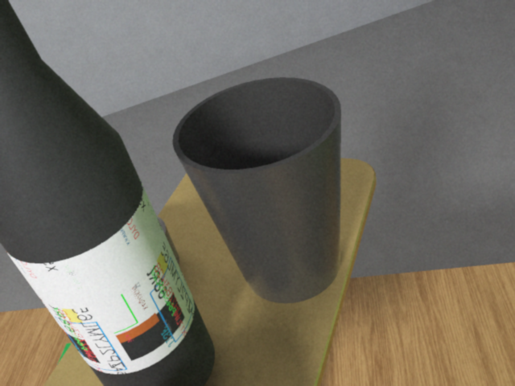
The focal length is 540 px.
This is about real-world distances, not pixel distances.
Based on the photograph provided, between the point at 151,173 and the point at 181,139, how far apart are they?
201.8 cm

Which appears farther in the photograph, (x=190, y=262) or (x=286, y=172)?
(x=190, y=262)

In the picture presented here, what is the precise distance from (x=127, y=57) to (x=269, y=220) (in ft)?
8.332

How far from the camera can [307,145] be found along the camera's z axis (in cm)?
30.7

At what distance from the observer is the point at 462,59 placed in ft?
7.947

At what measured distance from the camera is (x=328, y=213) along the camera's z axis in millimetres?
273

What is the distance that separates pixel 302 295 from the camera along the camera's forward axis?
304 millimetres

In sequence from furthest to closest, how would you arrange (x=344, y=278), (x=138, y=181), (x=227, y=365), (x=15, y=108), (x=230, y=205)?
(x=344, y=278)
(x=227, y=365)
(x=230, y=205)
(x=138, y=181)
(x=15, y=108)

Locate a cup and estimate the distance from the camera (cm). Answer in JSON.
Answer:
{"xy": [276, 199], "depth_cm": 24.7}

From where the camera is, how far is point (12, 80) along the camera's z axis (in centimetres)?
17.4

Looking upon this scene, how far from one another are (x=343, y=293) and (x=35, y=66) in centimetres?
20.4

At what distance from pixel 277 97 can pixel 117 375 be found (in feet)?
0.541

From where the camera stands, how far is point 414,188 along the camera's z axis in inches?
72.11

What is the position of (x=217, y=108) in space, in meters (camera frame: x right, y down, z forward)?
(-0.022, -0.047, 0.297)

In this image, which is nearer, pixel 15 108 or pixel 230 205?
pixel 15 108

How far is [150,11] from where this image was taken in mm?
2534

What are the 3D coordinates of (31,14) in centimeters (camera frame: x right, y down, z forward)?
(-100.1, -79.0, 238.4)

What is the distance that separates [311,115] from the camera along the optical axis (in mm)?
293
